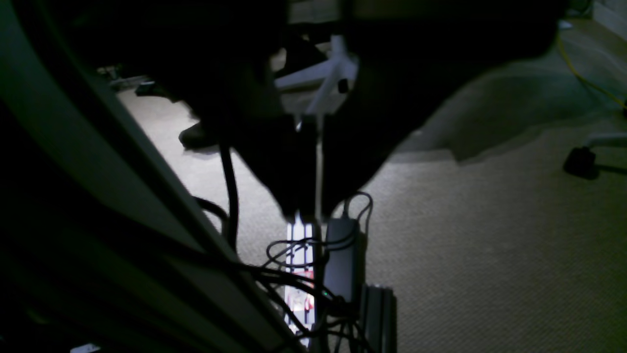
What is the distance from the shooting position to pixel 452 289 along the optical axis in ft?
1.793

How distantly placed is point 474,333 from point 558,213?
0.380 meters

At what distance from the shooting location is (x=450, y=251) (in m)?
0.603

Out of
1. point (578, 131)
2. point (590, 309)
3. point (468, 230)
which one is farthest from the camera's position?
point (578, 131)

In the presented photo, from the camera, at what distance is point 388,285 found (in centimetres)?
57.4

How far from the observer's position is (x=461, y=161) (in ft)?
2.612

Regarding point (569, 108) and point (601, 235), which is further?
point (569, 108)

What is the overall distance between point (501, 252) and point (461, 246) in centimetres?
7.6

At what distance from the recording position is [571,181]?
0.686 m

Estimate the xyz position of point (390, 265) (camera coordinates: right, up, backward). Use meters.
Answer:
(0.182, -0.214, -0.602)

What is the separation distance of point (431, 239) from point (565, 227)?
0.956 feet

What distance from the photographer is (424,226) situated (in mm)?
656

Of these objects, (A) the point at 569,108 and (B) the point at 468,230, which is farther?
(A) the point at 569,108

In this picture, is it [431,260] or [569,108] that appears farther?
[569,108]

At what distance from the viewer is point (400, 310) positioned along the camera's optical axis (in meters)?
0.538

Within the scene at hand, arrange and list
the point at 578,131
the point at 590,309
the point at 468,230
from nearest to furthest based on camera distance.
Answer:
1. the point at 590,309
2. the point at 468,230
3. the point at 578,131

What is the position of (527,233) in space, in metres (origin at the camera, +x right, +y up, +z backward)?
(0.491, -0.133, -0.605)

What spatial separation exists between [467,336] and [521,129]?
27.90 inches

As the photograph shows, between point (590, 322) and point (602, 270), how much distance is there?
131mm

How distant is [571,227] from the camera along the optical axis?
23.53 inches

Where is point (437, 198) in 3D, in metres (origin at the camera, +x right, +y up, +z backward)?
(0.345, -0.065, -0.710)

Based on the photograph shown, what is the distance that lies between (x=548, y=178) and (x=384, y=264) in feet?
1.688

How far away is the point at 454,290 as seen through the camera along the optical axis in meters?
0.545
